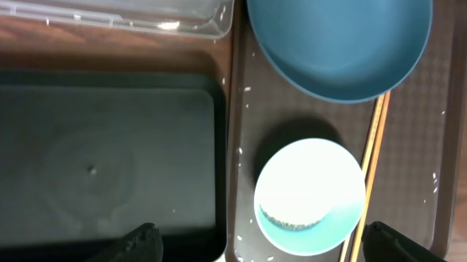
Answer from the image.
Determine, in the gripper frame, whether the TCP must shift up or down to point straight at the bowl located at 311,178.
For pointing at the bowl located at 311,178, the required vertical shift in the end effector's frame is down.
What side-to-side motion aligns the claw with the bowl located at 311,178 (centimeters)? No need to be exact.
About 6 centimeters right, I think.
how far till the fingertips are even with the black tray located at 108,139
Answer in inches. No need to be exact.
The black tray located at 108,139: 7 inches.
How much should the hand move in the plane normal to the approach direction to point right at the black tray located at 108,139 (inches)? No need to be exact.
Move the gripper 6 inches left and 2 inches down.
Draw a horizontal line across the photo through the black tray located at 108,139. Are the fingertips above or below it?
The fingertips appear below the black tray located at 108,139 in the photo.
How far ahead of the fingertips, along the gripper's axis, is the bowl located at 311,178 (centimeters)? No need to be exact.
About 19 centimeters along the axis.
